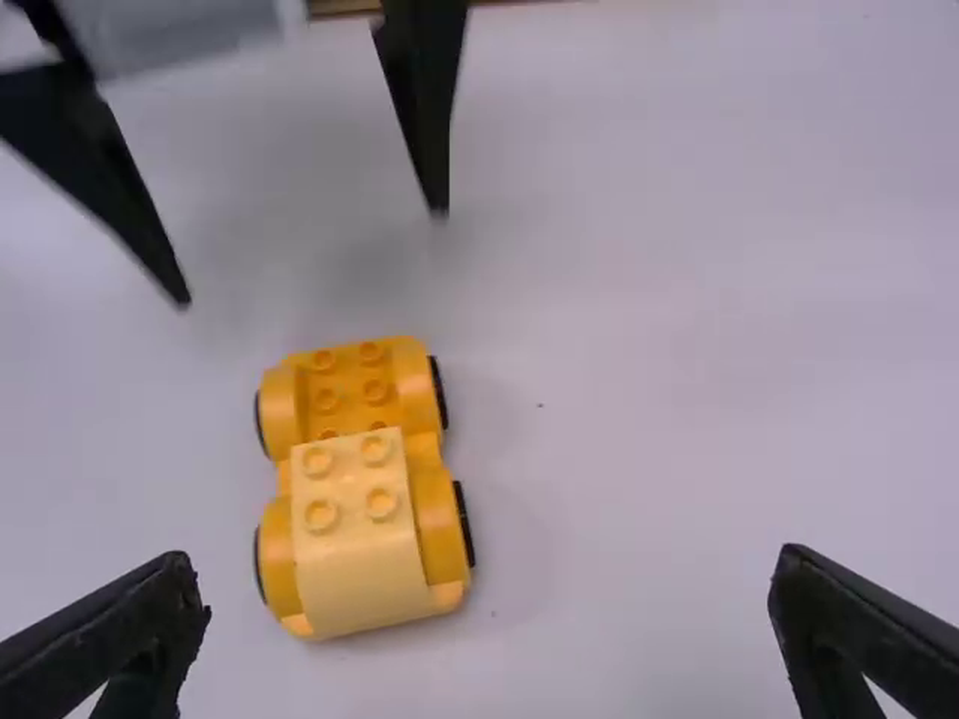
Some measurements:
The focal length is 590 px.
What does the paler yellow block located at (358, 541) measure across?
Answer:
Roughly 0.052 meters.
Report the longest visible dimension of the paler yellow block located at (358, 541).
Answer:
Maybe 0.094 meters.
Range to the paler yellow block located at (358, 541)?
Answer:
It's about 0.151 meters away.
